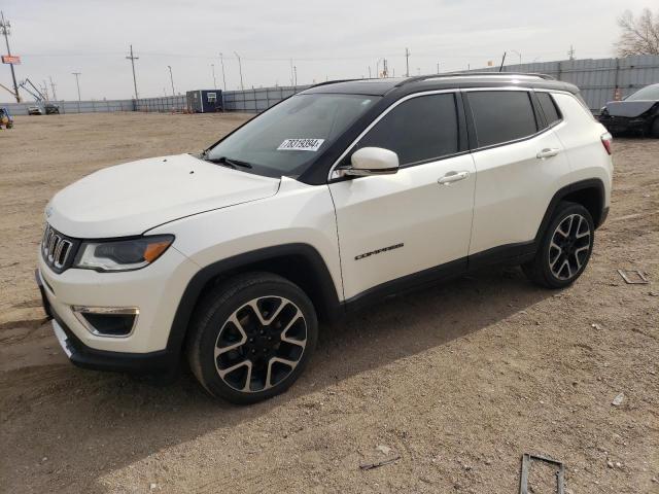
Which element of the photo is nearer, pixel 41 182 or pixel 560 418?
pixel 560 418

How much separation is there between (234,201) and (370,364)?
1453 millimetres

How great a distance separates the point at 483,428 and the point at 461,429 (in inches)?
4.6

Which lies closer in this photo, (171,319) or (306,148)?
(171,319)

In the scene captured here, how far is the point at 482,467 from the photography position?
255 centimetres

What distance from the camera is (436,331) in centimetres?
389

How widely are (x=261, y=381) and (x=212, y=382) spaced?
32cm

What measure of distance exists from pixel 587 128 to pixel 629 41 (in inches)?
2295

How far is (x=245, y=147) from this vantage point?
378cm

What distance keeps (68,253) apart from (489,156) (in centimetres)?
280

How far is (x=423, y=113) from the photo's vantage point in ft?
11.7

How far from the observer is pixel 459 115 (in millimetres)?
3740

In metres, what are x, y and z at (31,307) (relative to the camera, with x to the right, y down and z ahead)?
(-2.50, 0.51, 4.41)

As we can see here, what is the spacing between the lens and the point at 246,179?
312cm

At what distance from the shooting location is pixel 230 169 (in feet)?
11.2

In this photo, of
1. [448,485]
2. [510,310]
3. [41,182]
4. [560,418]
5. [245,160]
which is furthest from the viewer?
[41,182]

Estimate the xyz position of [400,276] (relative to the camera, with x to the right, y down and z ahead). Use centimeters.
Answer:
(47, 19, 346)

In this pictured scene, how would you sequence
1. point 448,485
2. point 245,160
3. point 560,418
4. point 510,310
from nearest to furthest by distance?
point 448,485 → point 560,418 → point 245,160 → point 510,310

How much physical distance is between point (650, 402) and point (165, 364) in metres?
2.72

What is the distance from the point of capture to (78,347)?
2.72 meters

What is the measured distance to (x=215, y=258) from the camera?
268cm

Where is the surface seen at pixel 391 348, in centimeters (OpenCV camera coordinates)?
(44, 71, 368)

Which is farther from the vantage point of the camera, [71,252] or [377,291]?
[377,291]
